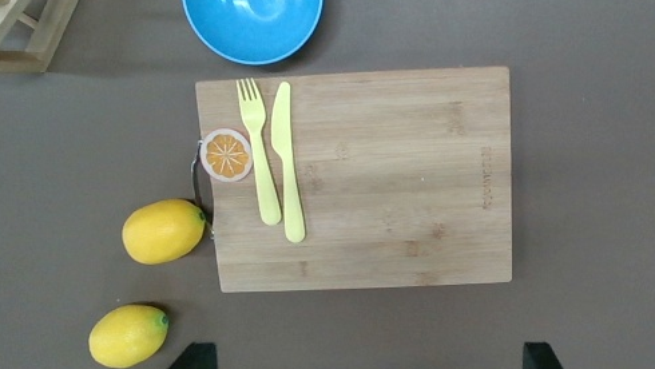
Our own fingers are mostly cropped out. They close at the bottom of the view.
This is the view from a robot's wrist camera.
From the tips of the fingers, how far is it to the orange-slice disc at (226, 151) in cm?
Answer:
43.3 cm
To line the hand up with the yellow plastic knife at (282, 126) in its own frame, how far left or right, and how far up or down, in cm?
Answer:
11.8 cm left, 6.2 cm up
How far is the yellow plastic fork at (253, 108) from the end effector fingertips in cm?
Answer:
42.1 cm
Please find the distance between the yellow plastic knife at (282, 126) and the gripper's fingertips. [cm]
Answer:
41.1 cm
